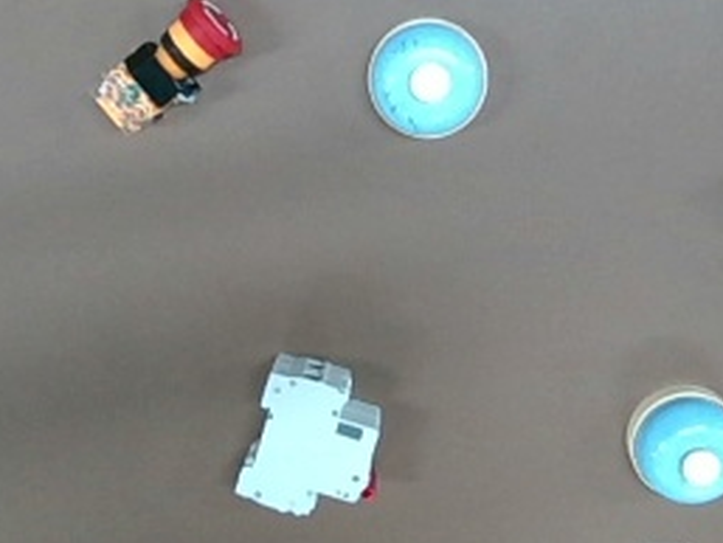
Give me the depth of the spot at pixel (60, 341). Depth: 63.3 centimetres.
Camera distance of the spot at pixel (490, 170)? It's 59.5 centimetres away.
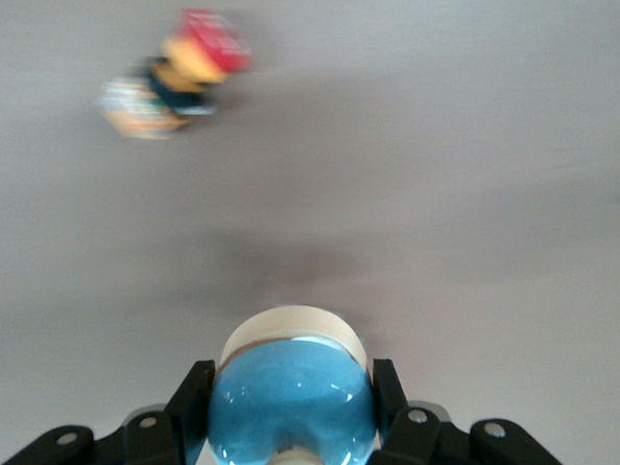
Give me the depth of the spot at pixel (478, 250). Depth: 28.7 centimetres.
Camera distance of the spot at pixel (429, 155)? It's 26.2 centimetres away.
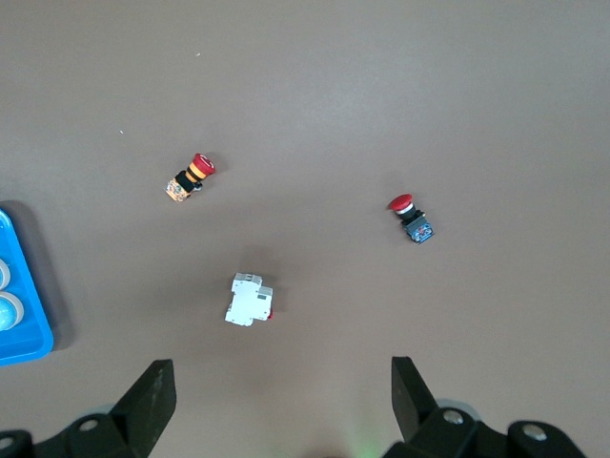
Give me the depth of the spot at pixel (213, 300). Depth: 63.2 centimetres.
Camera distance of the spot at pixel (381, 313)? It's 64.9 centimetres away.
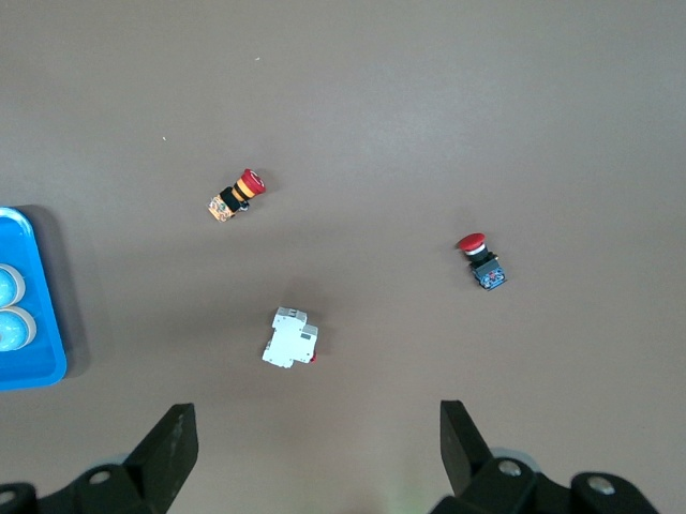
Give me the depth of the spot at pixel (582, 184). Depth: 58.6 centimetres.
Camera distance of the spot at pixel (537, 228)? It's 59.8 centimetres away.
